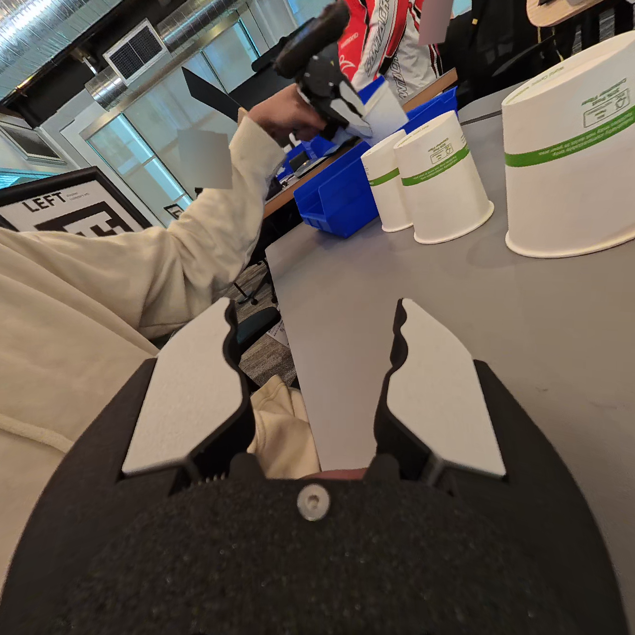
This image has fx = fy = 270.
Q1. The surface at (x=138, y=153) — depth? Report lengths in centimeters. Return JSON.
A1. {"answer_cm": 426.2}

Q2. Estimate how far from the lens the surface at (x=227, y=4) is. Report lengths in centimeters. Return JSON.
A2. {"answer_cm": 332.9}

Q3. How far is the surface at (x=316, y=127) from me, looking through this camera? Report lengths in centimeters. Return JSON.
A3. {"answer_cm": 44.9}

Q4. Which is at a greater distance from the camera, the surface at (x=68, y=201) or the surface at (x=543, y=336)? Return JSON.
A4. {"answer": "surface at (x=68, y=201)"}

